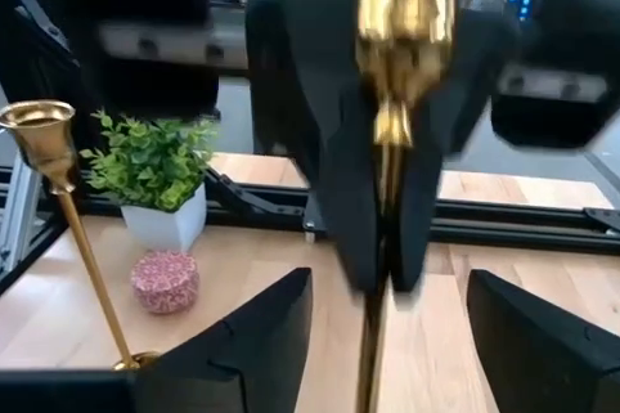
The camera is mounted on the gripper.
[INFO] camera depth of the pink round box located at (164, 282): 39 centimetres
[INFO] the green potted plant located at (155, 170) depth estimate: 40 centimetres
